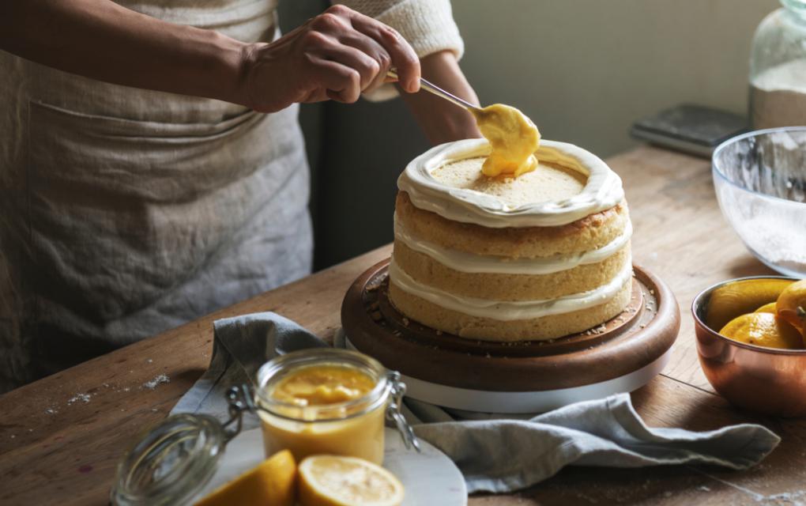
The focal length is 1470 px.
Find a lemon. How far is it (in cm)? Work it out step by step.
Location: (741, 299)
Edge pixels: (706, 315), (789, 279)
Apparent span = sqrt((789 - 706)^2 + (315 - 279)^2) = 90 px
True span: about 6.5 cm
Depth = focal length * true span / apparent span = 1470 * 6.5 / 90 = 106.2 cm
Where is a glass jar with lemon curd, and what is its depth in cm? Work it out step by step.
Location: (327, 403)
Edge pixels: (254, 398), (398, 409)
Apparent span = sqrt((398 - 254)^2 + (409 - 398)^2) = 144 px
True span: about 8.8 cm
Depth = focal length * true span / apparent span = 1470 * 8.8 / 144 = 89.8 cm
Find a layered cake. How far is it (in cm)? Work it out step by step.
Location: (510, 243)
Edge pixels: (396, 240), (628, 247)
Apparent span = sqrt((628 - 396)^2 + (247 - 240)^2) = 232 px
True span: about 15.9 cm
Depth = focal length * true span / apparent span = 1470 * 15.9 / 232 = 100.7 cm
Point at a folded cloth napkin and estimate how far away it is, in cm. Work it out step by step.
Location: (491, 438)
Edge pixels: (210, 365), (757, 462)
Apparent span = sqrt((757 - 210)^2 + (462 - 365)^2) = 556 px
True span: about 36.1 cm
Depth = focal length * true span / apparent span = 1470 * 36.1 / 556 = 95.4 cm
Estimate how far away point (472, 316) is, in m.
1.005
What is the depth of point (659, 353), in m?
1.019
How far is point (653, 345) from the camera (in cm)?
101.4
